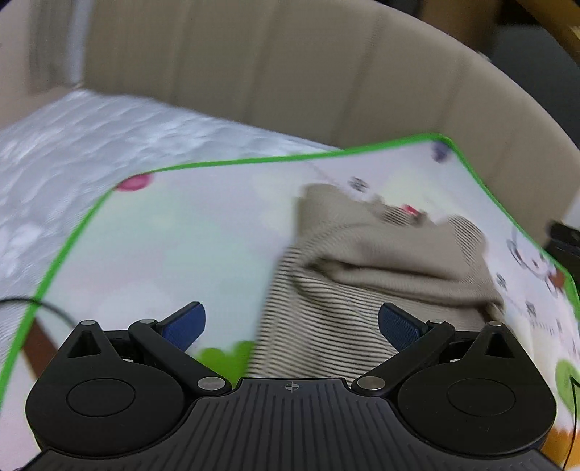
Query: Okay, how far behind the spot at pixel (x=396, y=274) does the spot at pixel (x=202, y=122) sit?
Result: around 0.164 meters
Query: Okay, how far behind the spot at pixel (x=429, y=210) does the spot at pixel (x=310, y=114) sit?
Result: around 0.062 meters
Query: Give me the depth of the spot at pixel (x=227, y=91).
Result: around 0.460 meters
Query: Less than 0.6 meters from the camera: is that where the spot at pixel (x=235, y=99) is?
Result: yes
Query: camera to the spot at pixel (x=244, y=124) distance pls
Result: around 0.450 meters
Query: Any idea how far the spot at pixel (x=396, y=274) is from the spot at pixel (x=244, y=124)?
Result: around 0.370 meters
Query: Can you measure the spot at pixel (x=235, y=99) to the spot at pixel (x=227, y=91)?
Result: around 0.025 meters
